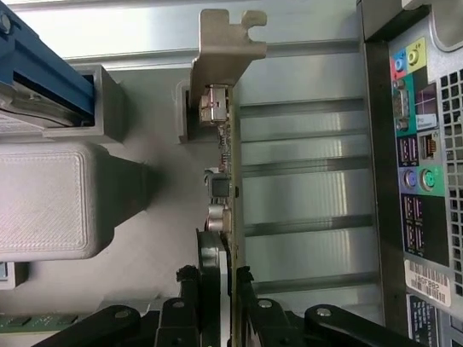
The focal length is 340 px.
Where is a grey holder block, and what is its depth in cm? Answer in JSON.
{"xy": [38, 198], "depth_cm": 7.8}
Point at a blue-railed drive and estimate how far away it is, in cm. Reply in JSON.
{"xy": [8, 61], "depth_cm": 9.9}
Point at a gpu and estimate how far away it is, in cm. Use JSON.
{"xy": [226, 181], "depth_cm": 14.3}
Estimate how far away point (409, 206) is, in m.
0.201
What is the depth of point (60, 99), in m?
0.142
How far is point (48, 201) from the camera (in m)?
0.078
